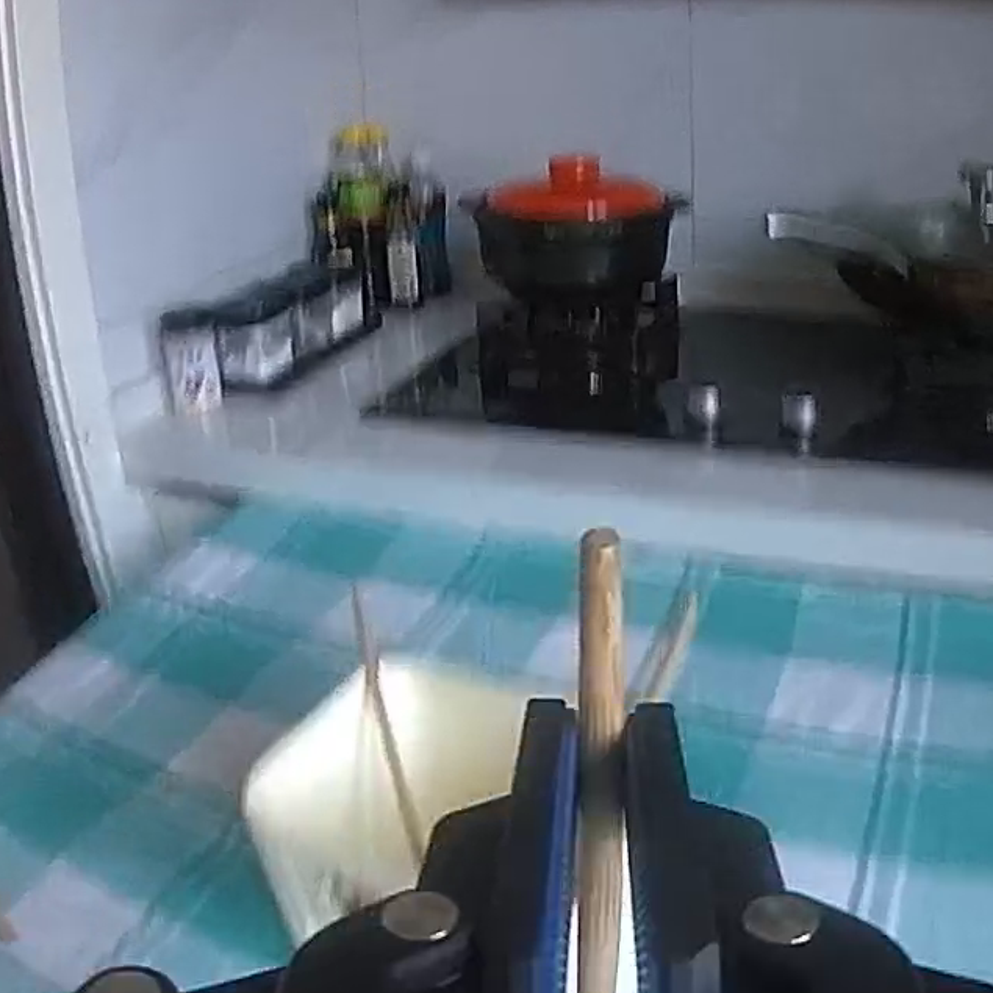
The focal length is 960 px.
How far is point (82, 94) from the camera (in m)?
0.794
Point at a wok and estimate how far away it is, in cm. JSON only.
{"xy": [971, 268], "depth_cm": 78.8}
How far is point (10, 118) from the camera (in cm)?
72.5
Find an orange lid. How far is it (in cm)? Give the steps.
Location: (580, 191)
Edges: (496, 188), (659, 188)
Size in pixels = 659 - 496 = 163 px
True size ≈ 17.5 cm
Distance = focal length × true size / size in pixels = 960 × 17.5 / 163 = 103.1 cm
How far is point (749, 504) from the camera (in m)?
0.749
